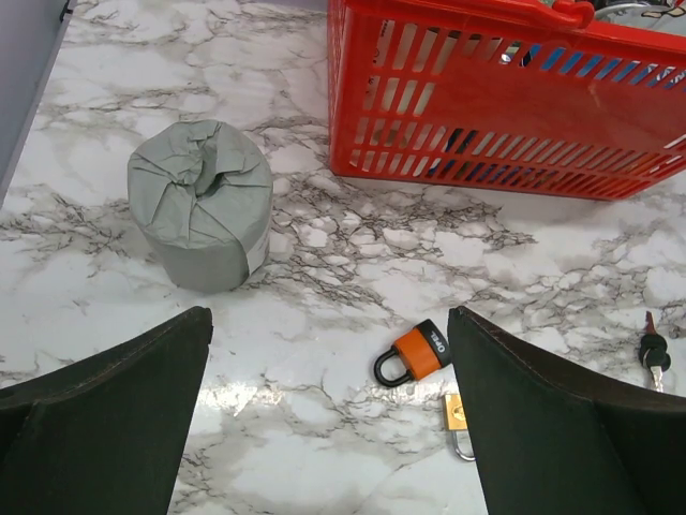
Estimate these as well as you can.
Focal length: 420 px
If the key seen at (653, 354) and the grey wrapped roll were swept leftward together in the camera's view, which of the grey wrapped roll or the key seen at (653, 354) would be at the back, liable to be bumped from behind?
The key.

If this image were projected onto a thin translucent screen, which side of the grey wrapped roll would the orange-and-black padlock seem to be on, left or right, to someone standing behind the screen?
Left.

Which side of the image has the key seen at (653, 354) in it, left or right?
Right.

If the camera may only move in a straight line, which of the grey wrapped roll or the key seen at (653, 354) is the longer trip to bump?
The key.

